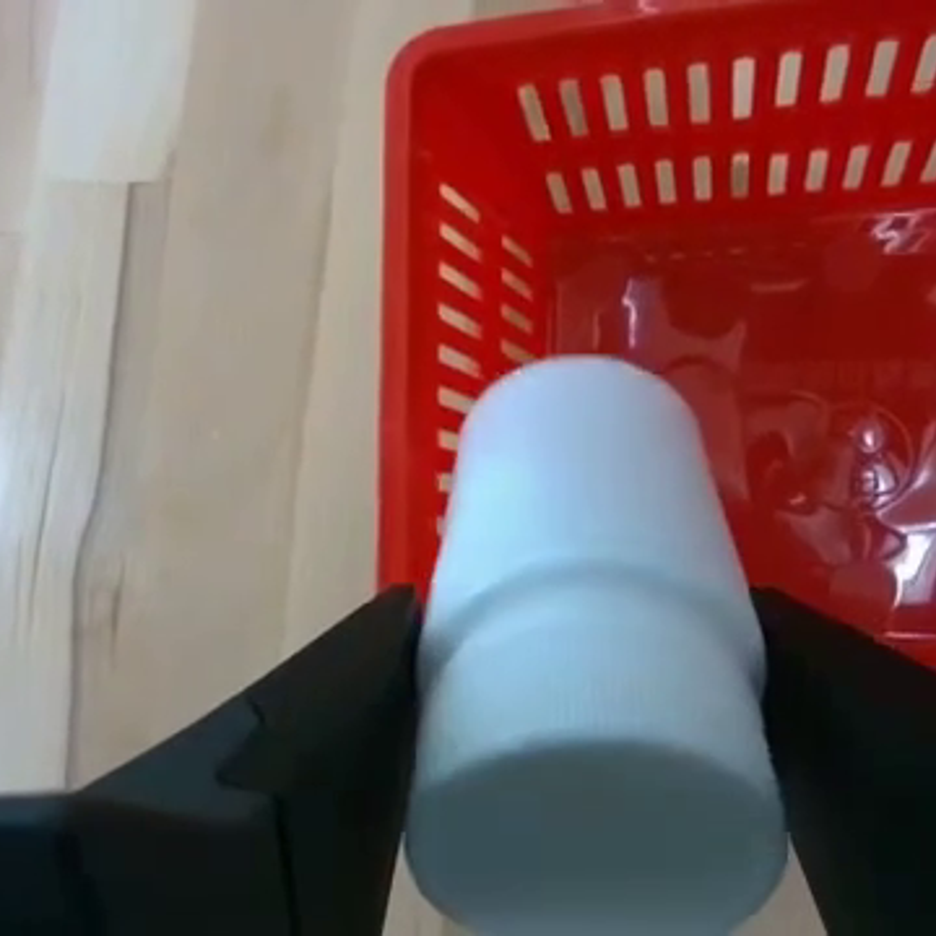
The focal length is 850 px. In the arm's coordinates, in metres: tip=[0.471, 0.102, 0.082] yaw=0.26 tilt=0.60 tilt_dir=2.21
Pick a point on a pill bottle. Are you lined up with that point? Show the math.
Pill bottle: at (583, 653)
Spot straight below the gripper: (585, 622)
Offset right in the image ≈ 0.005 m
Offset up in the image ≈ -0.003 m
Image right, in the arm's axes = (cos(yaw), sin(yaw)) = (cos(0.26), sin(0.26)) = (0.966, 0.257)
Image up, in the arm's axes = (-sin(yaw), cos(yaw)) = (-0.257, 0.966)
Move = offset right × image right + offset up × image up = 0.005 × (0.966, 0.257) + (-0.003) × (-0.257, 0.966) = (0.006, -0.002) m
New position = tip + move = (0.471, 0.102) + (0.006, -0.002) = (0.477, 0.100) m
Length of the move = √(0.006² + (-0.002)²) = 0.006 m
Lined up (within 0.02 m)? 0.006 < 0.02, so yes
